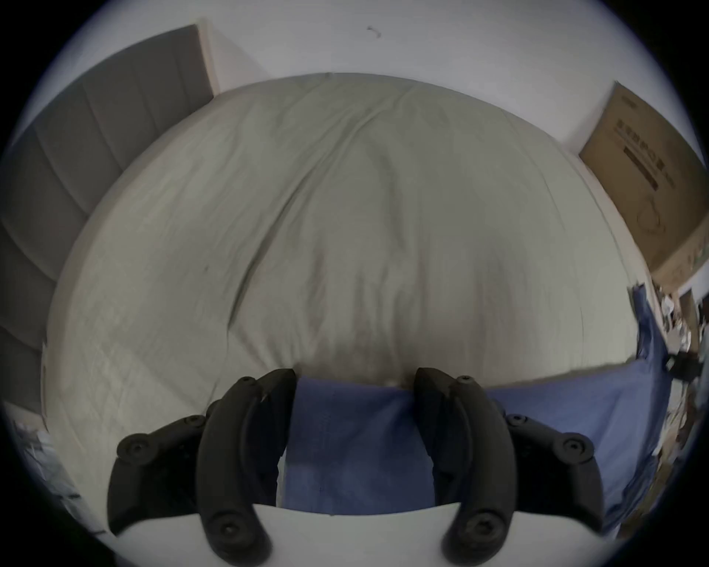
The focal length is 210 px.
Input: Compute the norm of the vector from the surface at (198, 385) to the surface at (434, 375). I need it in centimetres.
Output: The segment joining the surface at (198, 385) and the surface at (434, 375) has a length of 13.0 centimetres.
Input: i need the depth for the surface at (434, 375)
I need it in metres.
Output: The surface at (434, 375) appears at a camera distance of 0.093 metres.
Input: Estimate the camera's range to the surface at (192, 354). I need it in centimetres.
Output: Along the camera's viewing axis, the surface at (192, 354) is 9.7 centimetres out.
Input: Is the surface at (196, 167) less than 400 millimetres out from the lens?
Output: yes
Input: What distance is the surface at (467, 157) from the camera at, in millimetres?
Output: The z-distance from the camera to the surface at (467, 157) is 185 millimetres.
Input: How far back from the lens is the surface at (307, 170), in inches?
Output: The camera sees the surface at (307, 170) at a depth of 6.4 inches.
